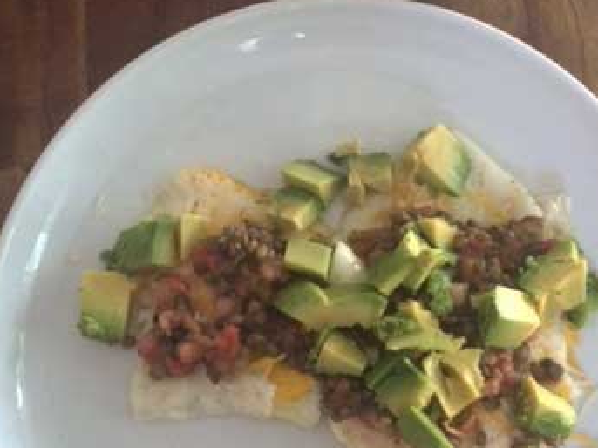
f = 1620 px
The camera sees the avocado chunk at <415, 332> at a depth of 22 inches.
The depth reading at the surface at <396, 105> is 24 inches.
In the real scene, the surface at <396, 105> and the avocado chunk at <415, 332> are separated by 4 inches, point to point.
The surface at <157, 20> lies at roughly 25 inches from the camera.
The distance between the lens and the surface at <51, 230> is 23 inches.
